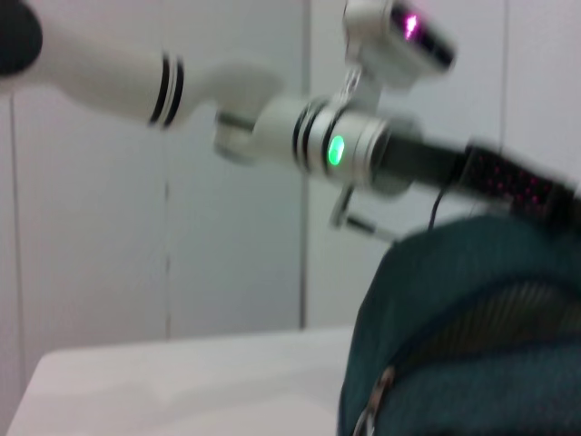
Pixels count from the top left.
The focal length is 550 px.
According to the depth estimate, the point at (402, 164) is 14.8 inches from the camera.
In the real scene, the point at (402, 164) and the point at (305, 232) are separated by 43.4 inches, point to point.
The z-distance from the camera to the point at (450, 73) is 31.3 inches.
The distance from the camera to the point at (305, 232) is 58.1 inches.
